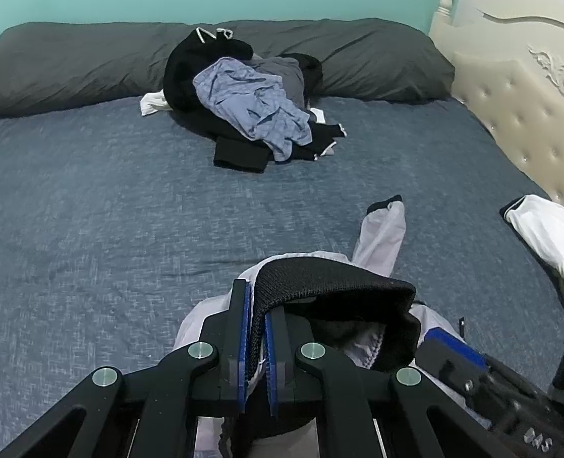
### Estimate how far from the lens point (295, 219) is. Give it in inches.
Looks like 23.3 in.

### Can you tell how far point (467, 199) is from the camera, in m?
Looks like 0.729 m.

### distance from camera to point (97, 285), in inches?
16.3 in or so.

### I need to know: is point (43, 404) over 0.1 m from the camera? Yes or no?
Yes

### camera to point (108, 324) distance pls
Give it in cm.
It's 37.9 cm away.

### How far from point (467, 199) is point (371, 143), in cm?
About 31.3 cm.

